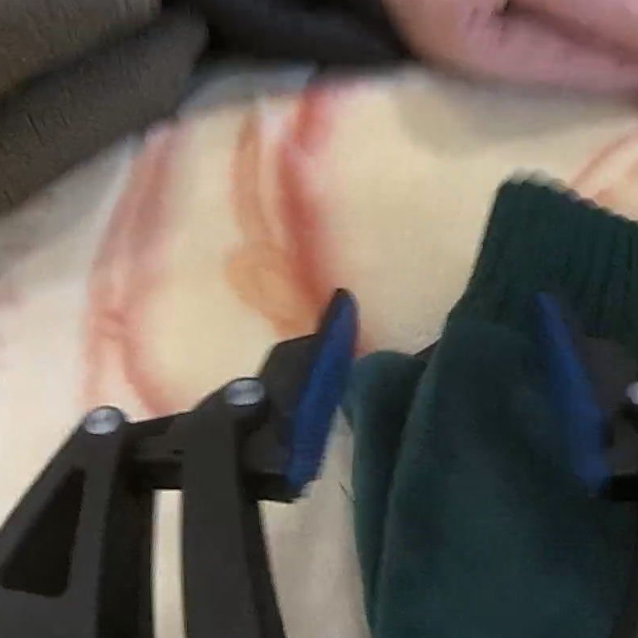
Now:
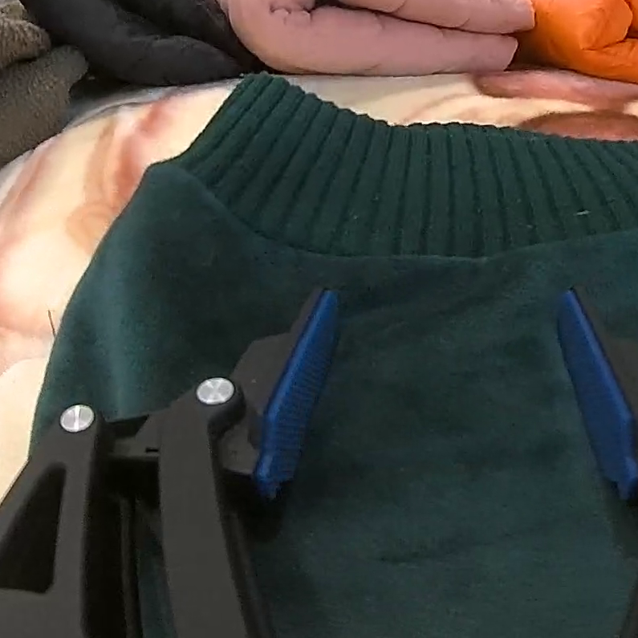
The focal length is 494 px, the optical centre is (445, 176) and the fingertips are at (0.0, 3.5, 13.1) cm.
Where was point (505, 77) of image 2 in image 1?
out of view
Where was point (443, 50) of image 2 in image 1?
[616, 75]
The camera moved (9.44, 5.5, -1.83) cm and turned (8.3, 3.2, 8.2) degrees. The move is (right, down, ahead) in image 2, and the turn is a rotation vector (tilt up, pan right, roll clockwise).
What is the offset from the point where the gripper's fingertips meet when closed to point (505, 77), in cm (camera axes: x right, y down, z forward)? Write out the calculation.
Same point in image 1: out of view, so can't triangulate
Estimated depth: about 36.2 cm
Right of the camera: about 4.5 cm
Down from the camera: about -7.4 cm
Offset = (right, down, depth) - fingertips = (4.5, -7.4, 36.2) - (0.0, 3.5, 13.1) = (4.5, -10.9, 23.1) cm
Between the fingers? no
